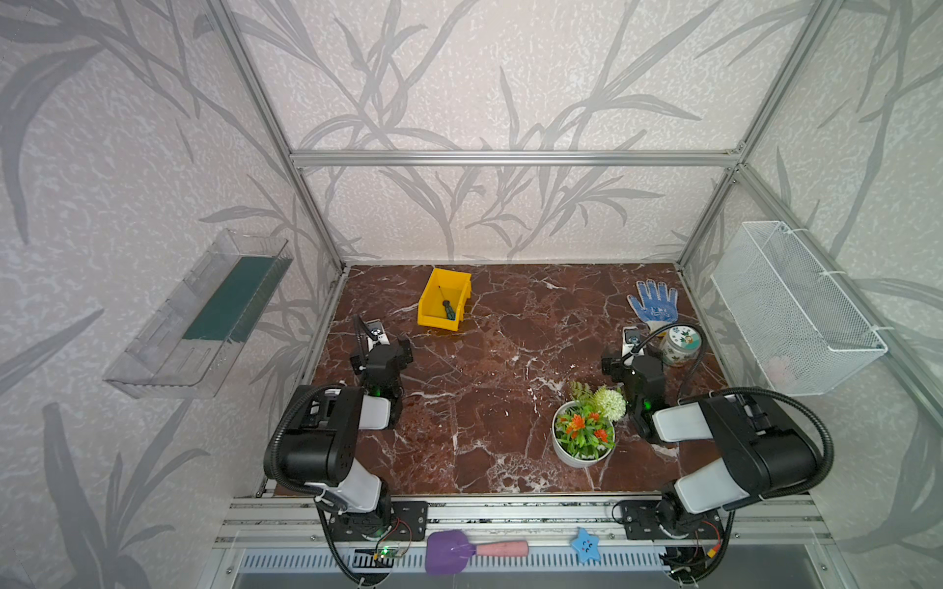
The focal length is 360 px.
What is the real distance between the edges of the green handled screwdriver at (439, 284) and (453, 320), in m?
0.152
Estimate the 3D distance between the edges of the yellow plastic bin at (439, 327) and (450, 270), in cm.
18.4
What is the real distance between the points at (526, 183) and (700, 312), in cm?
69.5
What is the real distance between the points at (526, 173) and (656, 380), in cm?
64.9
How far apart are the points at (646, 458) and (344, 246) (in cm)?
108.7
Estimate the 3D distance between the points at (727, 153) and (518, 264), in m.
0.666
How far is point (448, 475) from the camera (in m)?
0.813
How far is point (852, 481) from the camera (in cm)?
69.2
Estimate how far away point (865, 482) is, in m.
0.670
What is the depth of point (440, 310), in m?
1.101
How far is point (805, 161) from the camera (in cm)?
80.0
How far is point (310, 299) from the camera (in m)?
1.118
